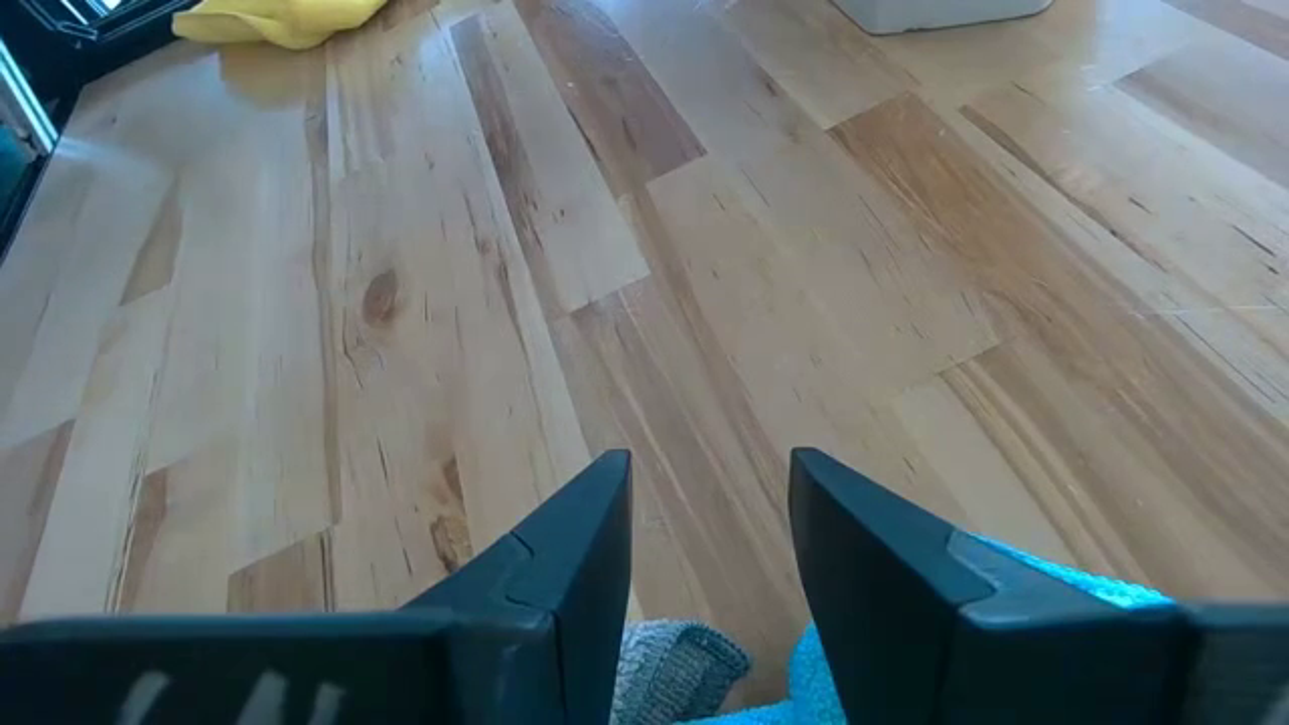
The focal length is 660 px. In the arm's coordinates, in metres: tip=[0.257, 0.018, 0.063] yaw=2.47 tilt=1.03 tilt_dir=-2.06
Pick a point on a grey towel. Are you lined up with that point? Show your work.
Grey towel: at (681, 663)
Where the gripper would land if it went straight down: (785, 605)
Offset right in the picture ≈ -0.022 m
Offset up in the picture ≈ -0.015 m
Picture right, in the arm's axes = (cos(yaw), sin(yaw)) = (cos(2.47), sin(2.47)) = (-0.783, 0.622)
Picture up, in the arm's axes = (-sin(yaw), cos(yaw)) = (-0.622, -0.783)
Move = offset right · picture right + offset up · picture up = -0.022 · (-0.783, 0.622) + (-0.015) · (-0.622, -0.783) = (0.027, -0.002) m
New position = tip + move = (0.257, 0.018) + (0.027, -0.002) = (0.284, 0.016) m
Length of the move = √(0.027² + (-0.002)²) = 0.027 m
Lined up (within 0.02 m)? 0.027 ≥ 0.02, so no
